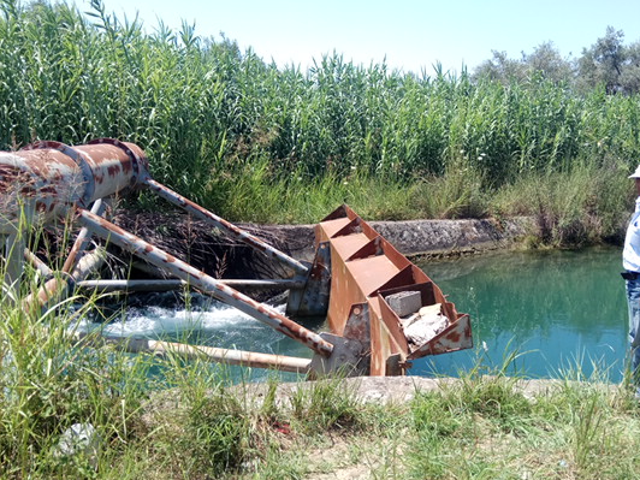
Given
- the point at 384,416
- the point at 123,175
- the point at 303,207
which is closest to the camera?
the point at 384,416

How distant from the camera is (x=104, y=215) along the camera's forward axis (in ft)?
18.9

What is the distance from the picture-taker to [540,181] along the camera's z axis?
12245mm

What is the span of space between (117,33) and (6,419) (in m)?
7.54

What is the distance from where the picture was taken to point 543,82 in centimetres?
1447

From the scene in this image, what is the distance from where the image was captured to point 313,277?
7.04 m

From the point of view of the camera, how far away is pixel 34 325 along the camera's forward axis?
266 cm

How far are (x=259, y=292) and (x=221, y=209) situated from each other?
1714 mm

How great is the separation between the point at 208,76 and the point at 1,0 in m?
2.81

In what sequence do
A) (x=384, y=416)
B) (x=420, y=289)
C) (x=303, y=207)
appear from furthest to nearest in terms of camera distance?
(x=303, y=207) → (x=420, y=289) → (x=384, y=416)

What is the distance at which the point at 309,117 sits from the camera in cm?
1133

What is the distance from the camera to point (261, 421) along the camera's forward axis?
3026 millimetres

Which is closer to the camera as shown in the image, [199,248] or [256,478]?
[256,478]

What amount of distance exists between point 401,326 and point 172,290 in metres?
3.38

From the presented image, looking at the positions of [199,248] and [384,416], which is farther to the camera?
[199,248]

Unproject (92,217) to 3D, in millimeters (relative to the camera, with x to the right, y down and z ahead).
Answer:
(-1578, -158, 4423)

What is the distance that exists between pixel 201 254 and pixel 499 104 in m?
8.33

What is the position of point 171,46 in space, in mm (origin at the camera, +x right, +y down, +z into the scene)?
(-2434, -3181, 10433)

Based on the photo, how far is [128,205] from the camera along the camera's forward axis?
7868 mm

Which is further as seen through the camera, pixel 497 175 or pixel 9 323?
pixel 497 175

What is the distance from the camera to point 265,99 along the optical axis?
11.0 m

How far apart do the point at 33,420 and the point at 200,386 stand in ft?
2.22

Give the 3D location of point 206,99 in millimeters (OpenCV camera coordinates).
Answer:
(-1676, -2080, 9363)
